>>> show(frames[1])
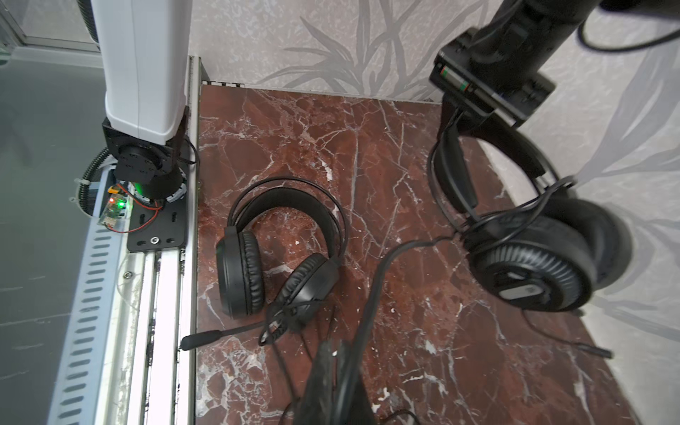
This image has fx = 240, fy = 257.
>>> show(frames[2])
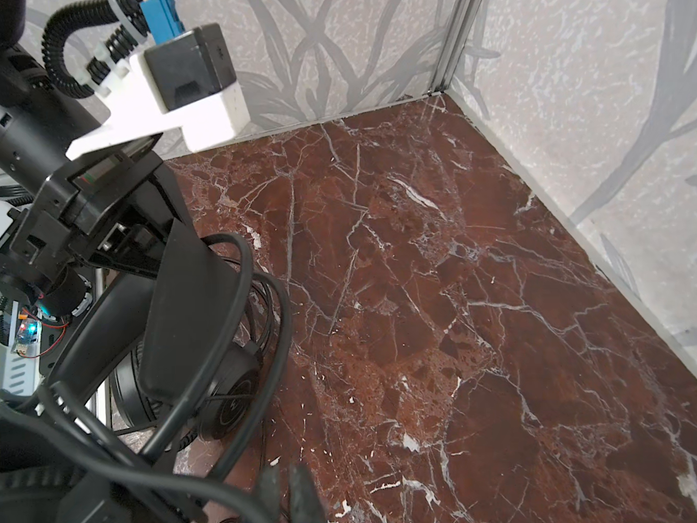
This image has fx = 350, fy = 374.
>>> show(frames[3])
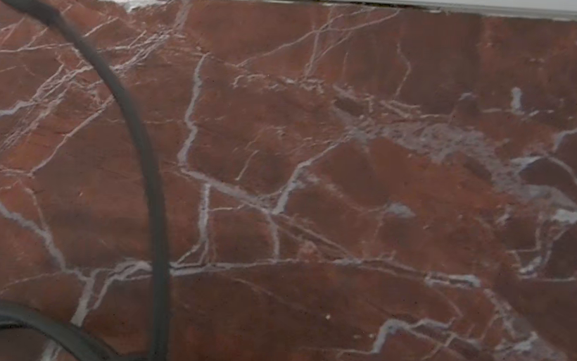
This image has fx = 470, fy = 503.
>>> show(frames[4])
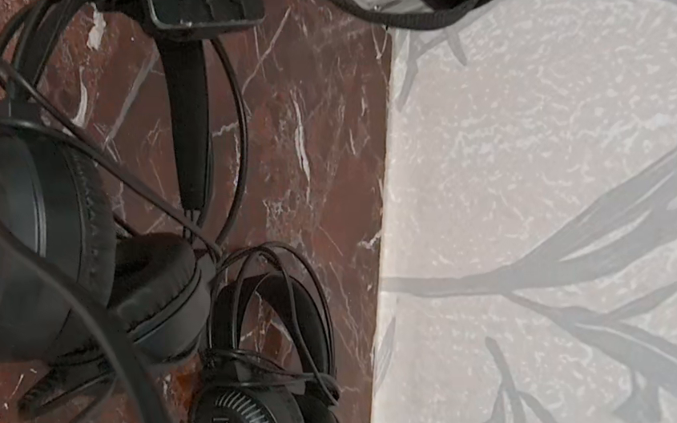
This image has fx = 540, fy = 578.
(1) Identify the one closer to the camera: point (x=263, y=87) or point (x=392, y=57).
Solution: point (x=263, y=87)
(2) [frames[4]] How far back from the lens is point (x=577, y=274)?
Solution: 0.693 metres
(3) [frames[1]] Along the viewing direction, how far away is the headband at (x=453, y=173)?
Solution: 0.254 metres
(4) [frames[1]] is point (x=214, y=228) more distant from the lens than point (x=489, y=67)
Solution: yes
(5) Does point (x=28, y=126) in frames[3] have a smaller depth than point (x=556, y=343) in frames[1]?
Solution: yes
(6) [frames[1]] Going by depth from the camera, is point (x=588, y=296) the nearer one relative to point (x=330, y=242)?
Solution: yes
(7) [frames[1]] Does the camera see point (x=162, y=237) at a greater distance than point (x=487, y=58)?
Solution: yes
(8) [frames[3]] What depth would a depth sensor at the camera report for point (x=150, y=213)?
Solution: 0.205 metres
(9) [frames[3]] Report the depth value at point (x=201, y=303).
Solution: 0.201 metres
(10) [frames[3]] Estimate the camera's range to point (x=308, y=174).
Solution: 0.217 metres
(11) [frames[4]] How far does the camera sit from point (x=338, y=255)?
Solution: 0.689 metres
